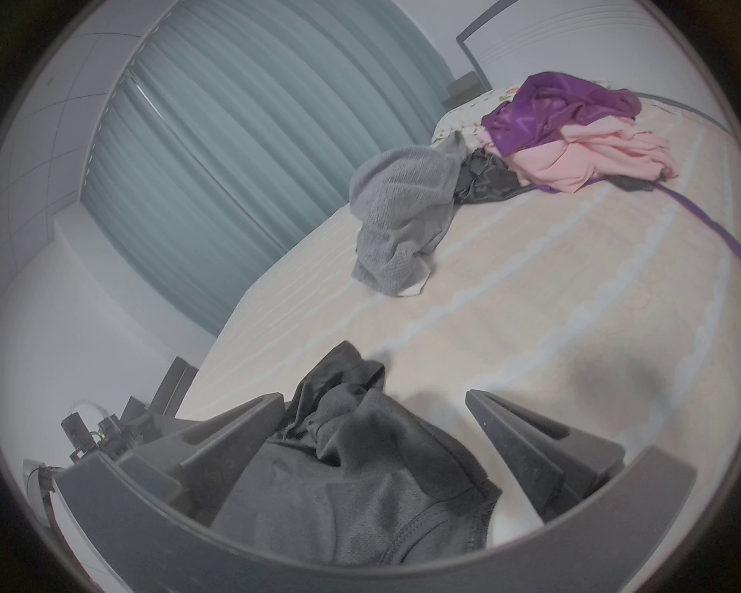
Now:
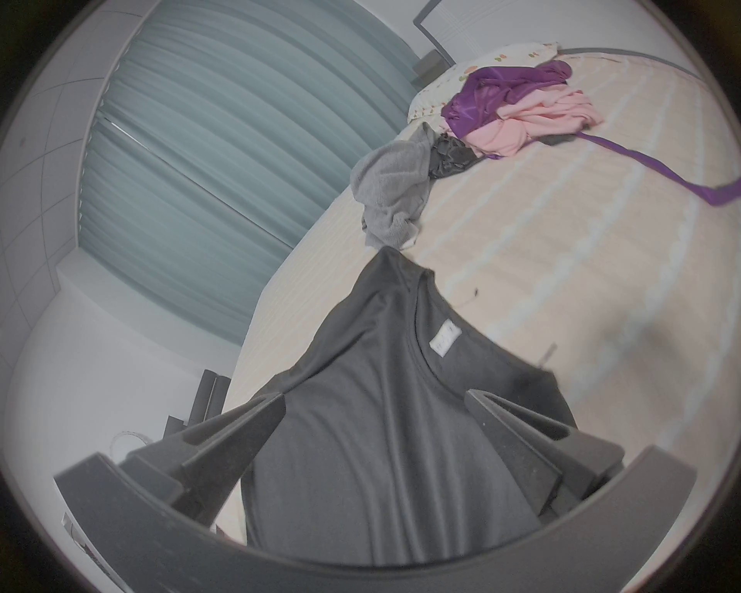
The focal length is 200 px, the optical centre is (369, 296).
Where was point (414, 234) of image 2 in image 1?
[422, 277]
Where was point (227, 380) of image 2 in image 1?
[195, 372]
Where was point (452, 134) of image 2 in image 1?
[493, 150]
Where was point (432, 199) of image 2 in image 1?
[454, 229]
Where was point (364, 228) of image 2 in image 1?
[356, 252]
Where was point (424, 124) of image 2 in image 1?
[456, 133]
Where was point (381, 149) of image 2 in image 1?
[398, 151]
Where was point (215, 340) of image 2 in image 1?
[193, 329]
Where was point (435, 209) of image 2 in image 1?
[458, 246]
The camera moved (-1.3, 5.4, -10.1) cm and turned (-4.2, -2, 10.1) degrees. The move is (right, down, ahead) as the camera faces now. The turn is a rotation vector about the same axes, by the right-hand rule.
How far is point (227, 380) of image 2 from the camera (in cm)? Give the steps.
Same point in image 1: (195, 372)
Lens distortion: too large to triangulate
Depth ~ 191.4 cm
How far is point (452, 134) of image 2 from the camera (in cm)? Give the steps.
Same point in image 1: (493, 150)
Lens distortion: too large to triangulate
Depth ~ 30.2 cm
